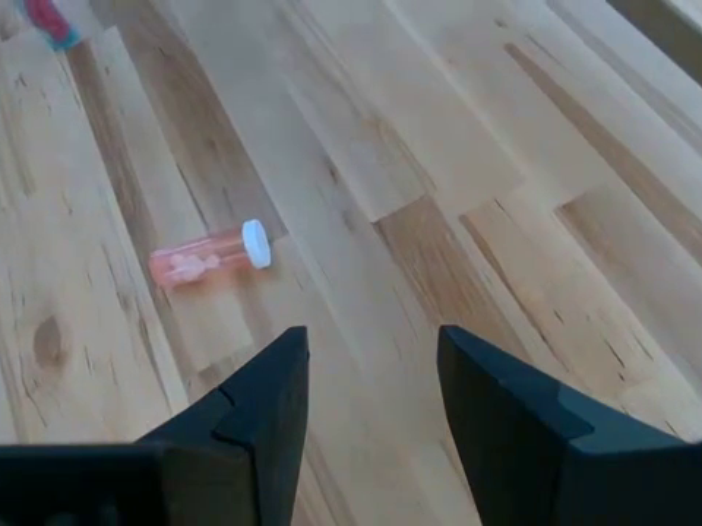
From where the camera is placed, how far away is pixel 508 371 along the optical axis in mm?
81

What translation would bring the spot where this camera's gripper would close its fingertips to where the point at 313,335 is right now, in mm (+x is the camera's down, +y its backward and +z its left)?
(20, -146, 27)

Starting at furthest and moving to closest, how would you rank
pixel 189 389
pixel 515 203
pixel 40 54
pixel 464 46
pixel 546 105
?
pixel 40 54 → pixel 464 46 → pixel 546 105 → pixel 515 203 → pixel 189 389

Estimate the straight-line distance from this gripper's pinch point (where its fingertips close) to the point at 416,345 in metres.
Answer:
0.143

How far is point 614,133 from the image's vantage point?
0.283 m

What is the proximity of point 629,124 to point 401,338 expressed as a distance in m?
0.187

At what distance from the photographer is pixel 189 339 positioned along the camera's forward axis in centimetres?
26.0

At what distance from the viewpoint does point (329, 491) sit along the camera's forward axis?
0.226 metres

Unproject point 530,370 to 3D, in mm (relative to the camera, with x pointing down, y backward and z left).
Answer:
(18, -82, -31)

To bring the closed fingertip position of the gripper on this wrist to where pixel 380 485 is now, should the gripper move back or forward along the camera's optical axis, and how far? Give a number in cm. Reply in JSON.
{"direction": "forward", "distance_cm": 11.5}

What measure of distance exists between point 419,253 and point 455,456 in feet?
0.348

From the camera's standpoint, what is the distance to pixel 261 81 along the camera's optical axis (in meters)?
0.323

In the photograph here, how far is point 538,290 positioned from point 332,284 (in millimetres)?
110

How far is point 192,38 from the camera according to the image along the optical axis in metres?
0.344

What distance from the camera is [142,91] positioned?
1.082ft

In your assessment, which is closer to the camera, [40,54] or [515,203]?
[515,203]

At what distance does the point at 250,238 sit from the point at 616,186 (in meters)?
0.206

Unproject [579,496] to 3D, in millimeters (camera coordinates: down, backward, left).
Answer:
(28, -57, -27)

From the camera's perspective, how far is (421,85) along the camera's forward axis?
1.015ft

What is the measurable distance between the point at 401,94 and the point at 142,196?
17.9 cm

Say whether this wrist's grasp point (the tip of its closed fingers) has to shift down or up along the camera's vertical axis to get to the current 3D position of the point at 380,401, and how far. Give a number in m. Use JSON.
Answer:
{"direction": "down", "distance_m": 0.051}

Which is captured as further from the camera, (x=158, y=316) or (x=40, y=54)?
(x=40, y=54)

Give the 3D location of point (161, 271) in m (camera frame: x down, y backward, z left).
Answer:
(0.005, -0.272, 0.110)

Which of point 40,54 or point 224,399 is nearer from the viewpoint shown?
point 224,399

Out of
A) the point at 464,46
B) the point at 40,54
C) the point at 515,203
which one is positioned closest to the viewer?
the point at 515,203

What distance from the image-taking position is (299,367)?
0.086 m

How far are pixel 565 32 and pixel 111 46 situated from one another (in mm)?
323
